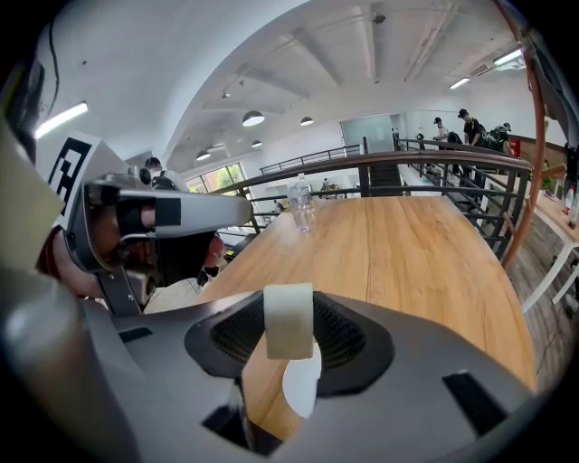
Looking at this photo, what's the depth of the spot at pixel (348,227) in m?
0.55 meters.
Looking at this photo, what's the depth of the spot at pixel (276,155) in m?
6.21 meters.
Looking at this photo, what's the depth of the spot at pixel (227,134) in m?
4.47 meters.
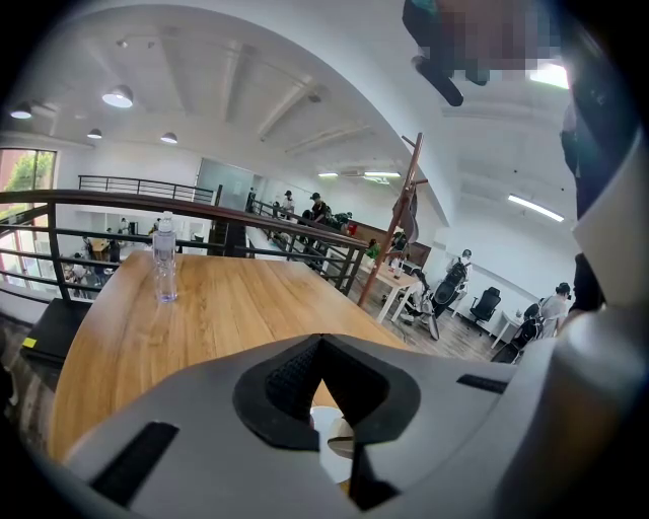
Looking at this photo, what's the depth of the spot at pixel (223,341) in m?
0.32 meters.
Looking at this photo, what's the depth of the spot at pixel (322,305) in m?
0.63 meters.
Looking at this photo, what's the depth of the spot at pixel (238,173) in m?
5.18 meters.
